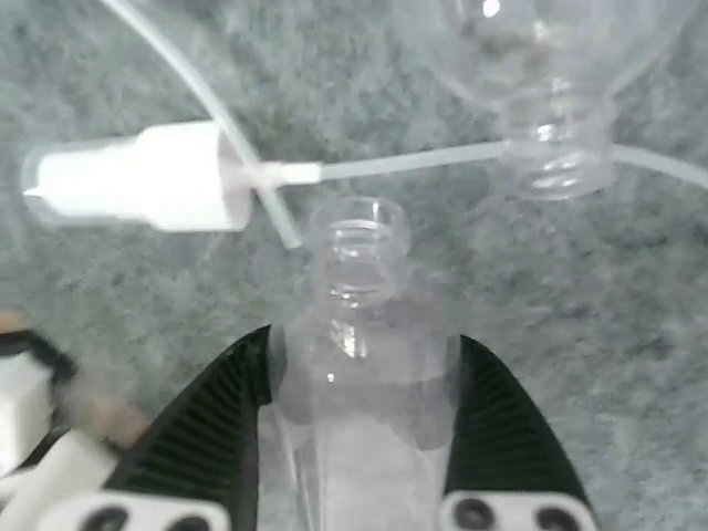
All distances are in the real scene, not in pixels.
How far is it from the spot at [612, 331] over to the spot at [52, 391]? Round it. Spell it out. Seventeen centimetres.
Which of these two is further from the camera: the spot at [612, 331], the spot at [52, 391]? The spot at [52, 391].
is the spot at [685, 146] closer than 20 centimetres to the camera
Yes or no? Yes.
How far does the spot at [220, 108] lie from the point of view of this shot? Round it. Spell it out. Eleven centimetres.
